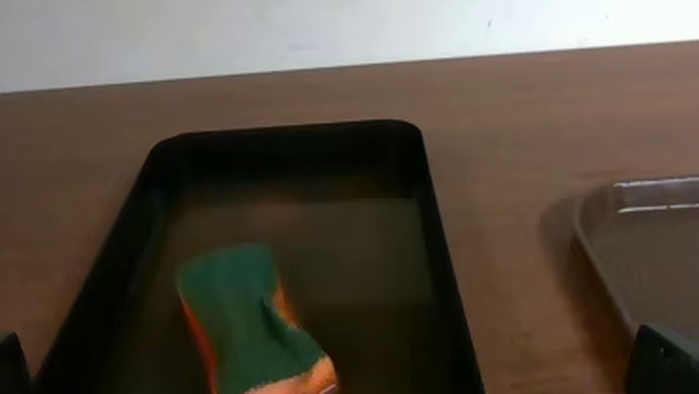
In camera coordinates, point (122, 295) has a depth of 34.6 cm.
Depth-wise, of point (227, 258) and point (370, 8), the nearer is point (227, 258).
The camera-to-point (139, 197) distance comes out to 38.9 cm.
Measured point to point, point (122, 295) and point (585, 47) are 50.5 cm apart.
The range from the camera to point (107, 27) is 59.5 cm.
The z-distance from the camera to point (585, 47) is 61.6 cm.
